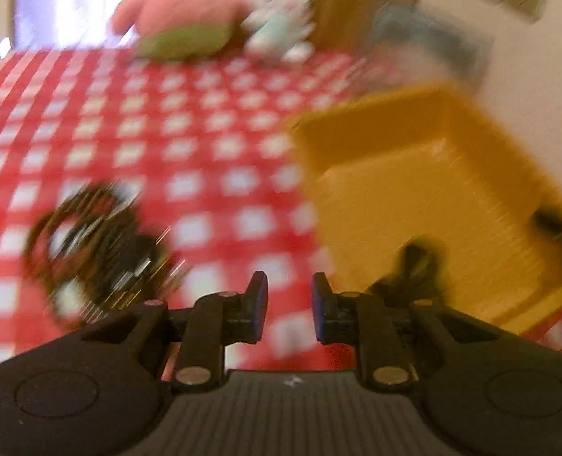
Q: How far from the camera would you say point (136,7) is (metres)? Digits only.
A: 0.365
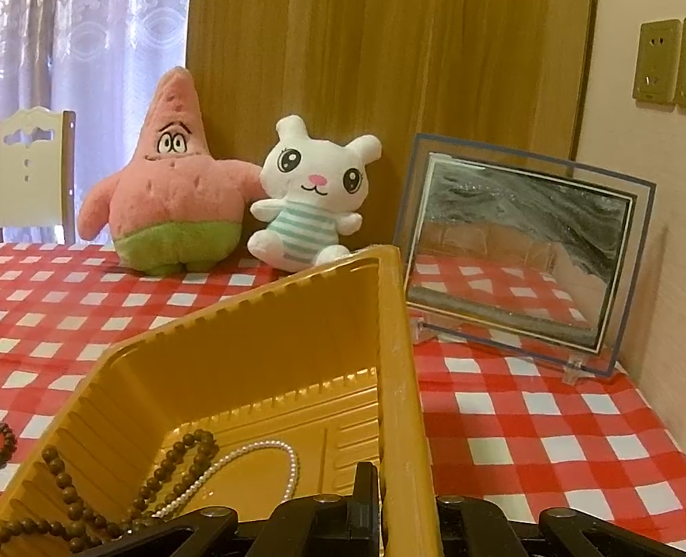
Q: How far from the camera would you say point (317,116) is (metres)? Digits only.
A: 0.594
